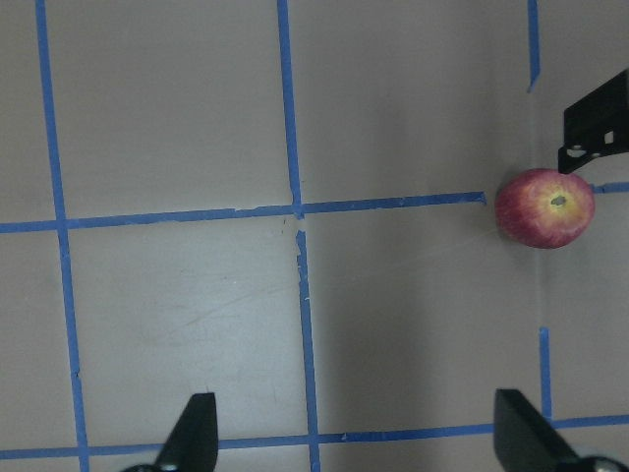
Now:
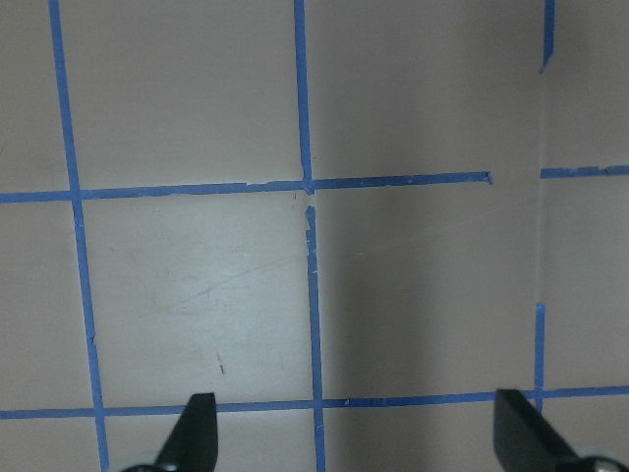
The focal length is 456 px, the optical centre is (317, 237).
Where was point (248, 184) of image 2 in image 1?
[236, 209]
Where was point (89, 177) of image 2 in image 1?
[76, 206]
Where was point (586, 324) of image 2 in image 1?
[591, 348]
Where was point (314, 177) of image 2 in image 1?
[303, 201]
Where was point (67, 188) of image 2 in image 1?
[53, 217]
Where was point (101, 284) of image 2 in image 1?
[87, 316]
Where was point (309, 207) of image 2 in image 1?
[299, 232]
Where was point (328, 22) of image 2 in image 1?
[314, 47]
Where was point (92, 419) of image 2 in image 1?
[76, 459]
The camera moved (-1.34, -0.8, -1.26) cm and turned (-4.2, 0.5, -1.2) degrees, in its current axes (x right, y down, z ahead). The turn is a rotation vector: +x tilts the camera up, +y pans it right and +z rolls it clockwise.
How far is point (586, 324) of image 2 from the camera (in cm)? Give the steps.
In image 1: (591, 348)
Lens distortion: small
Without the rotation = (591, 348) rotated by (4.2, -0.5, 1.2) degrees = (579, 318)
Shift in x = 579 − 586 = -7 px, too small to triangulate
Depth ≈ 48.3 cm
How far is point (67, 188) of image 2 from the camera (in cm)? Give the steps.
In image 1: (53, 217)
Lens distortion: small
Without the rotation = (53, 217) rotated by (4.2, -0.5, 1.2) degrees = (47, 178)
Shift in x = 47 − 67 = -20 px
Pixels from centre = 47 − 317 = -270 px
Depth = (focal length × move right − pixels from centre × move ahead) ÷ shift = (456 × (-1.34) − (-270) × (-1.26)) ÷ (-20) = (-611.04 − 340.2) ÷ (-20) = -951.24 ÷ (-20) = 47.6 cm
